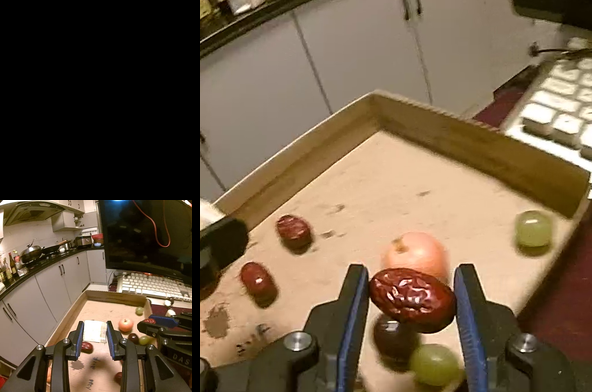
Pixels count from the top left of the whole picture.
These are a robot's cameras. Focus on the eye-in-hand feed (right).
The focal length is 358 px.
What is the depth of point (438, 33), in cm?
116.3
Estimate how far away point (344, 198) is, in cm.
26.6
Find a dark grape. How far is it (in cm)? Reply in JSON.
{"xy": [393, 338], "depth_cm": 16.1}
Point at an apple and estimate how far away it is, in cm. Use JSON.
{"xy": [419, 248], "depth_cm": 18.4}
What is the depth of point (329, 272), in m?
0.22
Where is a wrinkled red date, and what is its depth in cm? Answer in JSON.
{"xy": [413, 300], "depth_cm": 10.9}
